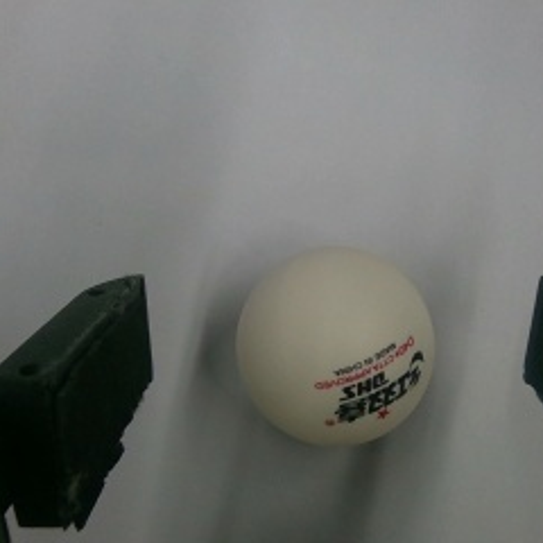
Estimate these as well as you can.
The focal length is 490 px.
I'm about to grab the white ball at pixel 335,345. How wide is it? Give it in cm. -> 3.8 cm
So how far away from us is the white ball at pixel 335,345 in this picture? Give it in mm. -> 86 mm
